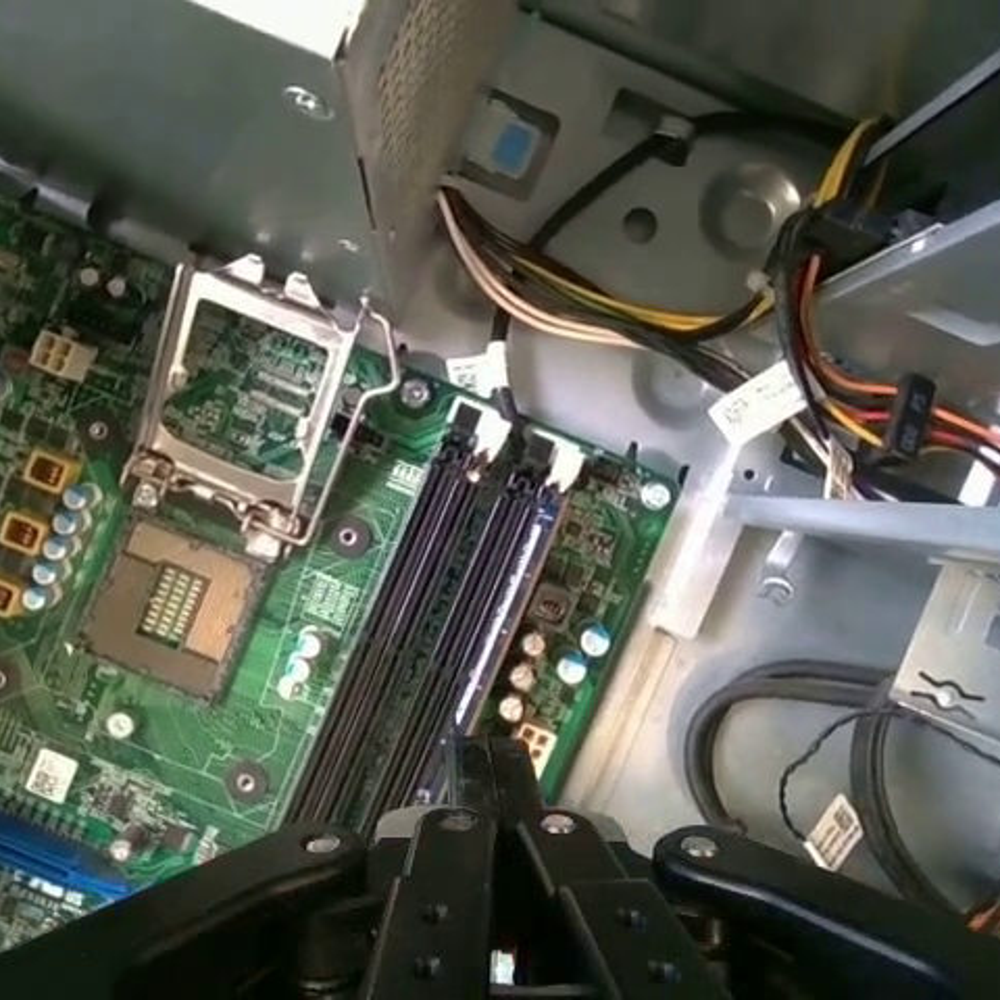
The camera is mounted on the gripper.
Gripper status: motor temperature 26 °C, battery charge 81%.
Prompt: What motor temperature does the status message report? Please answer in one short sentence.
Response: The reported motor temperature is 26 °C.

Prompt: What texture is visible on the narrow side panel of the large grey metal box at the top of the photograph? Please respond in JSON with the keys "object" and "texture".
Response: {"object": "side panel of the grey metal box", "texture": "perforated with many small holes"}

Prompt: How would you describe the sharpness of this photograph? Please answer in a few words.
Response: Somewhat soft, with limited fine detail.

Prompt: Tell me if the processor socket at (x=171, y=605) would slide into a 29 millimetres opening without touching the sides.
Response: No

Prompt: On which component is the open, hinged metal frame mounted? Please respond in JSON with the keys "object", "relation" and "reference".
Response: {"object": "open metal frame", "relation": "on", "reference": "green circuit board"}

